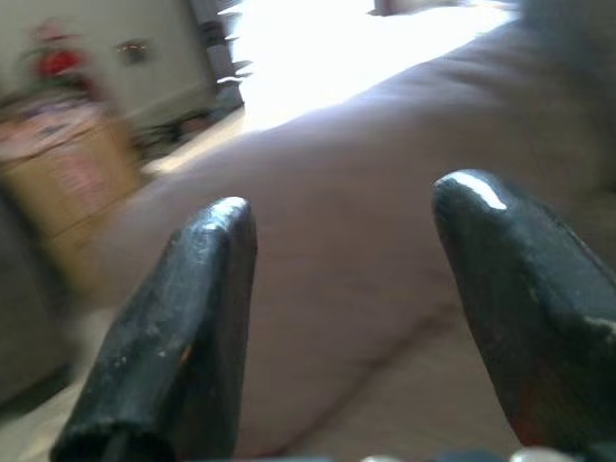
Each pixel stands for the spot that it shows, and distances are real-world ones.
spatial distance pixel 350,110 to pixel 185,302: 459 mm
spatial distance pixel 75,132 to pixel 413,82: 747 mm
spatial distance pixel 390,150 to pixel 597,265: 392 mm
